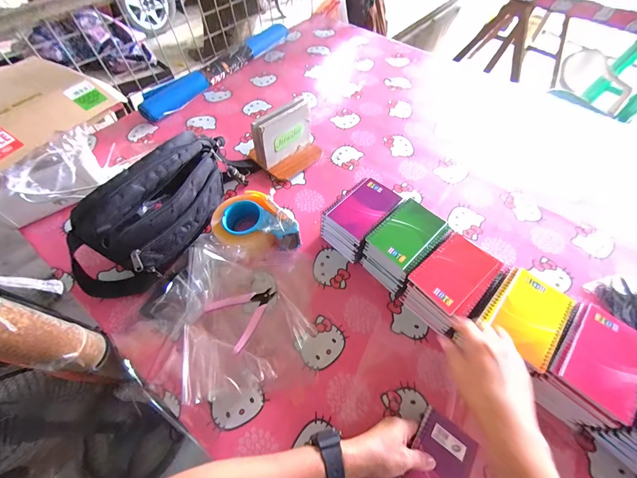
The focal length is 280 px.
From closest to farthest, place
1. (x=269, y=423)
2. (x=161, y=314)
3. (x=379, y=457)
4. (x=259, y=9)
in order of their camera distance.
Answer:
(x=379, y=457), (x=269, y=423), (x=161, y=314), (x=259, y=9)

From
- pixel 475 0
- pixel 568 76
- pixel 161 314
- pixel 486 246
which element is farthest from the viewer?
pixel 475 0

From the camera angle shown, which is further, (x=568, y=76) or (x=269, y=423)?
(x=568, y=76)

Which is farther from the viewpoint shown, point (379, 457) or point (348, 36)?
point (348, 36)

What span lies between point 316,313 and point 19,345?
1.278 ft

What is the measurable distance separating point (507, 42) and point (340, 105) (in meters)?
1.647

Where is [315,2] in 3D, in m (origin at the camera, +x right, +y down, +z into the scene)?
(-0.012, -0.934, 1.103)

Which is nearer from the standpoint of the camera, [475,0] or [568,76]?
[568,76]

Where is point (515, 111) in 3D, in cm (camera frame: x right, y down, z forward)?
(63.5, -40.8, 89.8)

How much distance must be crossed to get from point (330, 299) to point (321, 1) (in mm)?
1215

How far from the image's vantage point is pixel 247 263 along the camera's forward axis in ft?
1.767

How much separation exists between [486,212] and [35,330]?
0.786 m

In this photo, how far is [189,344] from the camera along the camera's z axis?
47.0cm

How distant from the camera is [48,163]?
0.523 m

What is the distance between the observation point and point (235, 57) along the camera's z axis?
88.2 centimetres

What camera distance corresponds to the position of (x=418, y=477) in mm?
374

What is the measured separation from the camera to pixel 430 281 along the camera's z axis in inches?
17.21

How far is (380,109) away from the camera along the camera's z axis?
31.78 inches

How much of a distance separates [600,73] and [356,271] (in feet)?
7.493

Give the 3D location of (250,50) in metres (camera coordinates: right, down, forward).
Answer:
(-0.219, -0.605, 0.900)

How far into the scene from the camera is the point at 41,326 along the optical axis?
0.351m

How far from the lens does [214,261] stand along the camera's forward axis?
1.688 feet

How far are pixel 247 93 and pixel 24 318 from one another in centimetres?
76.1
